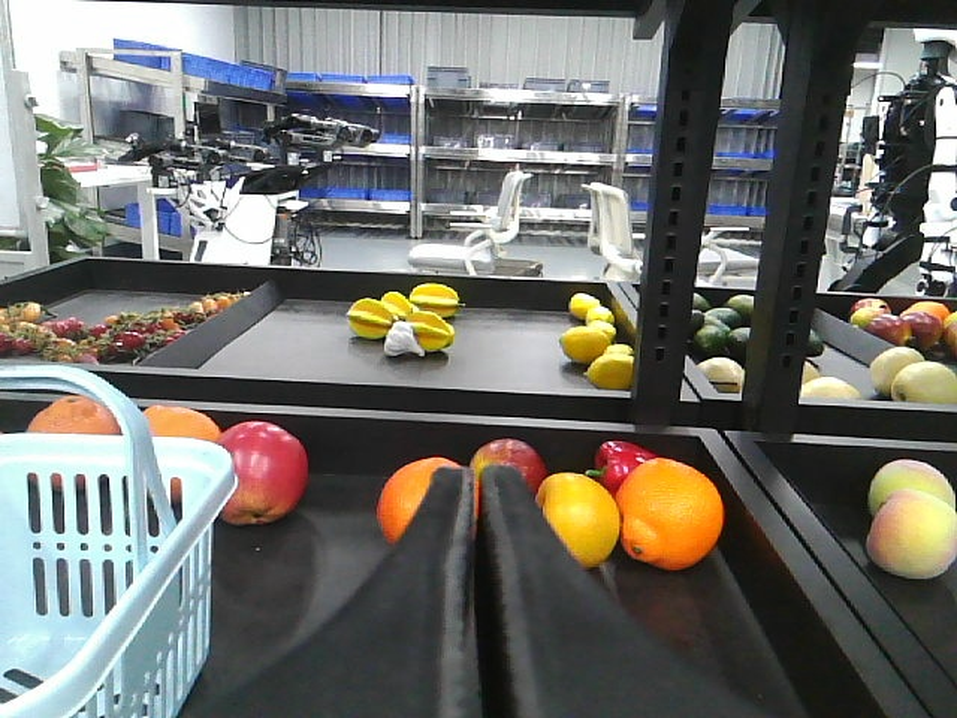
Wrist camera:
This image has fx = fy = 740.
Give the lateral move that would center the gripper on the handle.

left by 0.213 m

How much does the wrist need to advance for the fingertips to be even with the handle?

approx. 0.247 m

